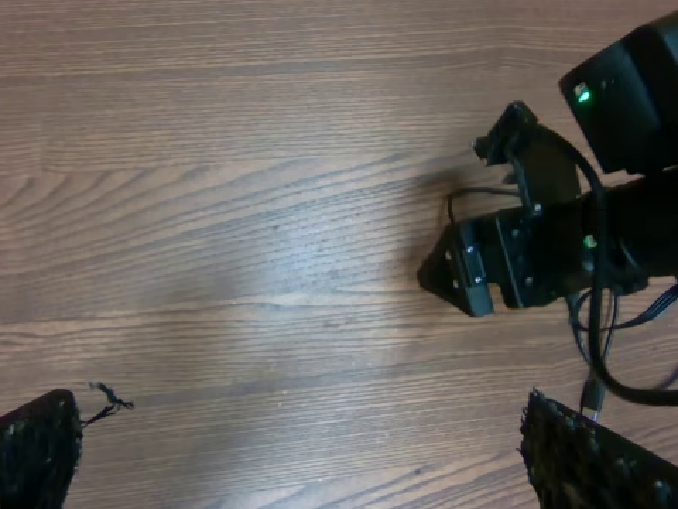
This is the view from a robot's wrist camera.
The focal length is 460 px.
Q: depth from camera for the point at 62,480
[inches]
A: That's 3.4 in.
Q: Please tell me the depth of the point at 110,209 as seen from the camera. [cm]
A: Maybe 38.3 cm.
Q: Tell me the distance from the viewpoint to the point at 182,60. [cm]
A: I'd say 40.9 cm.
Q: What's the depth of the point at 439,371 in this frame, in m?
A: Close to 0.423 m.
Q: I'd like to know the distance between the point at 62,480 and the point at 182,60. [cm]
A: approx 40.2 cm
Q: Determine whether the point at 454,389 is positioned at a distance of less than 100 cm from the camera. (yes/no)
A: Yes.
